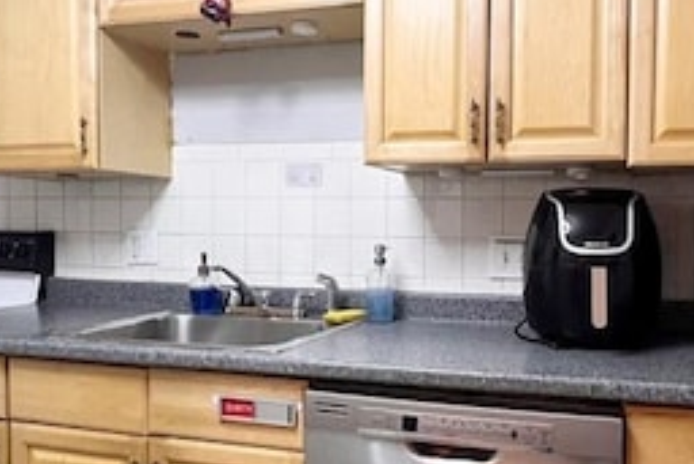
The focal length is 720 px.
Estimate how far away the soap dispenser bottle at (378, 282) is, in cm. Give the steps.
Edges: (380, 242), (380, 323)
Physical size ~ 22.6 cm
Size in the image = 323 - 242 = 81 px
Distance = focal length * physical size / size in the image = 720 * 22.6 / 81 = 200.9 cm
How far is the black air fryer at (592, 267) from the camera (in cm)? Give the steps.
Edges: (592, 186), (592, 348)
Physical size ~ 34.8 cm
Size in the image = 348 - 186 = 162 px
Distance = focal length * physical size / size in the image = 720 * 34.8 / 162 = 154.7 cm
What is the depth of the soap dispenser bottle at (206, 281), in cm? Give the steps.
Edges: (204, 251), (204, 315)
Physical size ~ 19.2 cm
Size in the image = 315 - 251 = 64 px
Distance = focal length * physical size / size in the image = 720 * 19.2 / 64 = 216.0 cm
